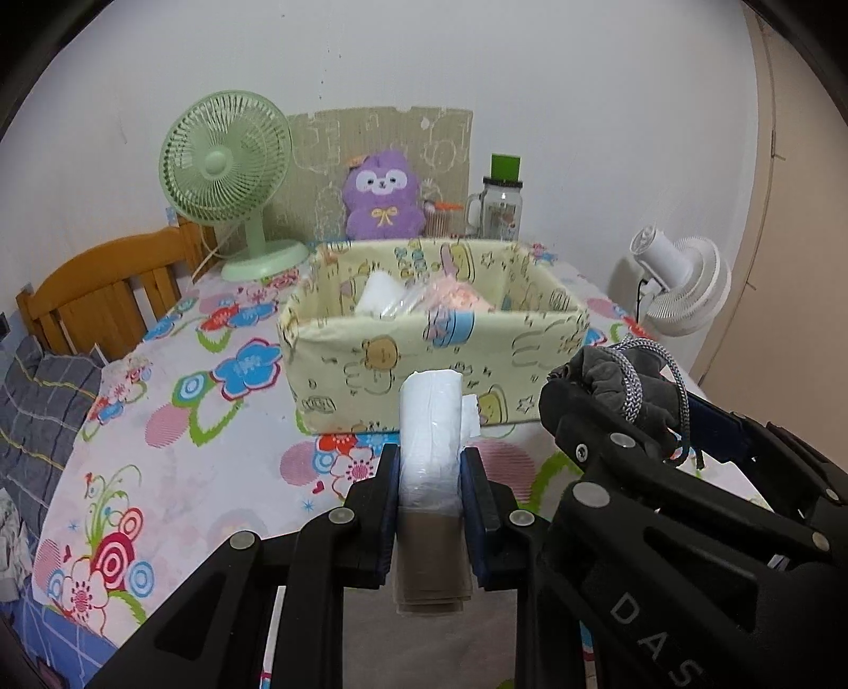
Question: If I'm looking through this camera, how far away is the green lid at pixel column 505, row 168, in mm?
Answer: 473 mm

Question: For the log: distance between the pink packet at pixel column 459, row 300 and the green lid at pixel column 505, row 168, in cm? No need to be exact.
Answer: 36 cm

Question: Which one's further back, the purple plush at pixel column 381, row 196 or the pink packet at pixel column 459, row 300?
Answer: The purple plush

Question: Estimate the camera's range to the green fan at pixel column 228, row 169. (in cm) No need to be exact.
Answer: 32 cm

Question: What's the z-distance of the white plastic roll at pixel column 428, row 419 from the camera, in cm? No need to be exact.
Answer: 12 cm

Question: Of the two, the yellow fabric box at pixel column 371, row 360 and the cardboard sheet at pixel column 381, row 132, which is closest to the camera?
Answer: The yellow fabric box

